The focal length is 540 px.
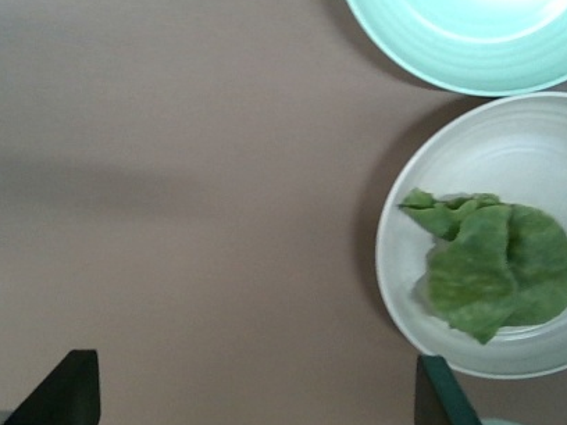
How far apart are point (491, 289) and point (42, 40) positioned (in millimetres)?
321

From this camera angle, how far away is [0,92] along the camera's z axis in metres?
0.331

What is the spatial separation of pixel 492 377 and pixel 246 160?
0.224m

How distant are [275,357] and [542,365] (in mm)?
187

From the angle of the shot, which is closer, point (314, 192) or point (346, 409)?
point (314, 192)

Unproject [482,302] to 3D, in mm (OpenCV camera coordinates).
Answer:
(130, 58, 353)

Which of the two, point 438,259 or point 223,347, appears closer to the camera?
point 438,259

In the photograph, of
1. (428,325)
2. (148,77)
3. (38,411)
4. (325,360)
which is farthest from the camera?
(325,360)

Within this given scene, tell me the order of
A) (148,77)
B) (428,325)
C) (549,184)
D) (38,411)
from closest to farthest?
1. (38,411)
2. (148,77)
3. (549,184)
4. (428,325)

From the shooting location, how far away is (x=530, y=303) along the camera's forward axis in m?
0.359

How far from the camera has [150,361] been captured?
0.396 meters

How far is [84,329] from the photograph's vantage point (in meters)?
0.387

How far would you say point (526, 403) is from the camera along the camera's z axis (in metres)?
0.413

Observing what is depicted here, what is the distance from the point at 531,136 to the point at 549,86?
0.133 feet

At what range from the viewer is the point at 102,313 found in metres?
0.383

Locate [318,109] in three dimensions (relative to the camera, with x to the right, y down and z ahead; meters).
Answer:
(0.022, -0.066, 0.337)

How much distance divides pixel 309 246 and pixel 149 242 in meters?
0.108

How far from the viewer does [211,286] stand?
1.238 feet

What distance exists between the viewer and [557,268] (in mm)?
358

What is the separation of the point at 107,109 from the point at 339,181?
155mm

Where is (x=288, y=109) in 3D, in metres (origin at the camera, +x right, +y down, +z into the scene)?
(0.003, -0.065, 0.337)

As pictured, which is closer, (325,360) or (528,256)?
(528,256)

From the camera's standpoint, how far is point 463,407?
0.122 metres
